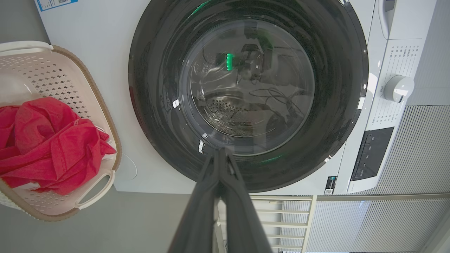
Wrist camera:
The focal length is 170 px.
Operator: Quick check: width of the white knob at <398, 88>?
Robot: 0.049 meters.
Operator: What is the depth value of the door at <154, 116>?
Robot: 0.368 meters.
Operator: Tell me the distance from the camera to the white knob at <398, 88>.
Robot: 0.312 meters.
